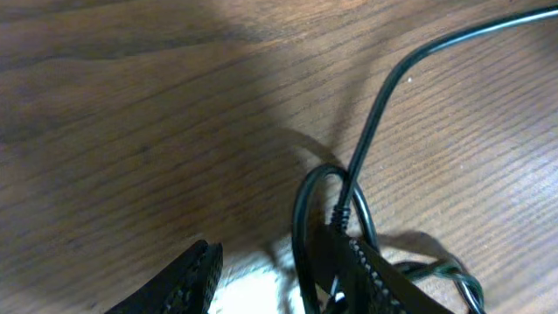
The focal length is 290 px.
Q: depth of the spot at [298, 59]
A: 10.7cm
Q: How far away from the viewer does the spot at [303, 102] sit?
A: 10.9cm
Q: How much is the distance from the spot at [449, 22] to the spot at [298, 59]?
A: 7.1cm
